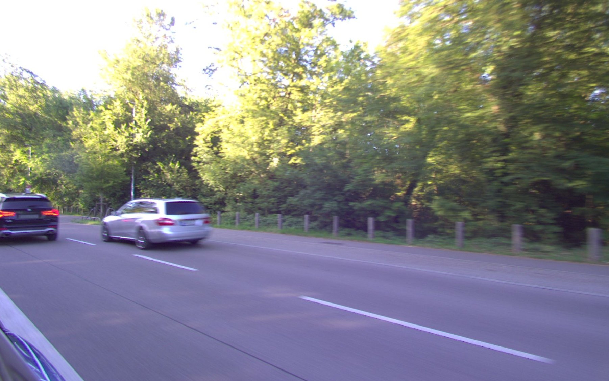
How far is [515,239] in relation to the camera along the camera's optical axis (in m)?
11.4

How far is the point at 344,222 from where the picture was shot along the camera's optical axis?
15486 mm

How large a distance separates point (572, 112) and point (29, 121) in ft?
179

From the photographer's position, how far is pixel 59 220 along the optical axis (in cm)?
1017

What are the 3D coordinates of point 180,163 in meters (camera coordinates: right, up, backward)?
(-9.52, 2.00, -25.93)

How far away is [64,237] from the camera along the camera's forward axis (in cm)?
1030

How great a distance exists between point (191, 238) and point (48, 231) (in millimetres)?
5070

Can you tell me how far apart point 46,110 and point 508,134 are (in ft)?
175

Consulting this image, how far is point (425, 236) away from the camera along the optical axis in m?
14.2

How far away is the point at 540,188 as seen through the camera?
14261 mm

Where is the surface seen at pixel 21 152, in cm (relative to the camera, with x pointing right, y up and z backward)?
(-4021, 526, -4777)

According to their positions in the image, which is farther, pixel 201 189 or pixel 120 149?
pixel 120 149

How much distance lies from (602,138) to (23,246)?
20.0 meters

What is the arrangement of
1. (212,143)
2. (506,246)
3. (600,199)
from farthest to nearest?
(212,143) → (600,199) → (506,246)

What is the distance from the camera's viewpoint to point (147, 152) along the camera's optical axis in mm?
26779

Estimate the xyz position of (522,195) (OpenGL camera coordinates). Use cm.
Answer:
(749, -18, -1159)

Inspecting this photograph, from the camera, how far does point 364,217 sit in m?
15.0

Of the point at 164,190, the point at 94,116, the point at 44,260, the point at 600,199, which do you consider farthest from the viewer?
the point at 164,190

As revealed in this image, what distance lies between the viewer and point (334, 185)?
14886 mm

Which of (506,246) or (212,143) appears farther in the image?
(212,143)

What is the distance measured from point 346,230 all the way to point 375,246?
3666 mm

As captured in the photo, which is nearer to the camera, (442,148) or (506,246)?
(506,246)

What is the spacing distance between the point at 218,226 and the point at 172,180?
16555 mm
